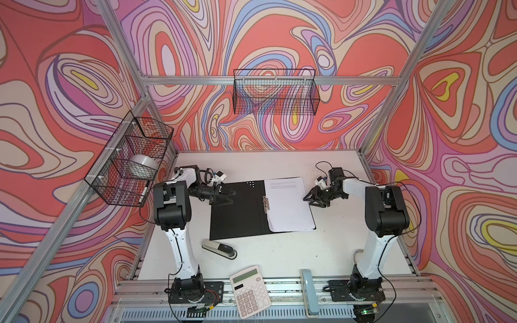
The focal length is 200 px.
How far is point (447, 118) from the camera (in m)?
0.711
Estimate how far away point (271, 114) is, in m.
1.107
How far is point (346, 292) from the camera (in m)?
0.743
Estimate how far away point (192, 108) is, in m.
1.051
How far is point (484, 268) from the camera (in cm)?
59.1
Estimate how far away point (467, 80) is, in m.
0.639
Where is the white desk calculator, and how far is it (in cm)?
(249, 287), 73.8 cm
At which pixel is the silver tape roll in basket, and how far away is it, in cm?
(142, 166), 71.6 cm
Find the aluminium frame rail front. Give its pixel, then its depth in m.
(406, 302), 0.748 m
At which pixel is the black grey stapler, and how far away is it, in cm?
(226, 251), 78.8 cm
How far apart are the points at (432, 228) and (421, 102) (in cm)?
51.6
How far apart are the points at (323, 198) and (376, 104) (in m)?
0.603
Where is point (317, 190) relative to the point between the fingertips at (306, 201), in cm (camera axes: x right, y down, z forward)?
2.8, -6.3, -8.5
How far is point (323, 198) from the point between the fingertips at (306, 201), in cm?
11.0
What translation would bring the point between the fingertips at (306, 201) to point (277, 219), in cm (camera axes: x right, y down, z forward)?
-15.2, 7.5, -5.7
